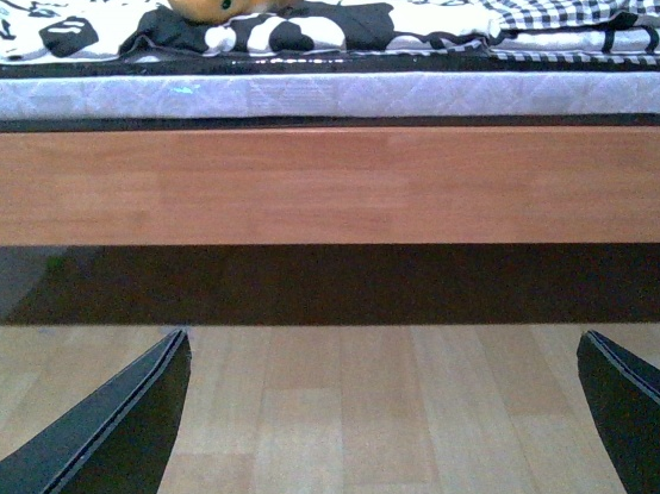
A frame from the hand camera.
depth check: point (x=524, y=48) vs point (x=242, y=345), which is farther point (x=242, y=345)
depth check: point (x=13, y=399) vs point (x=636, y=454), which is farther point (x=13, y=399)
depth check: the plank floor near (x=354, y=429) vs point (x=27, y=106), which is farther the plank floor near (x=354, y=429)
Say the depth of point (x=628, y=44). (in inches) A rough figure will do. 23 inches
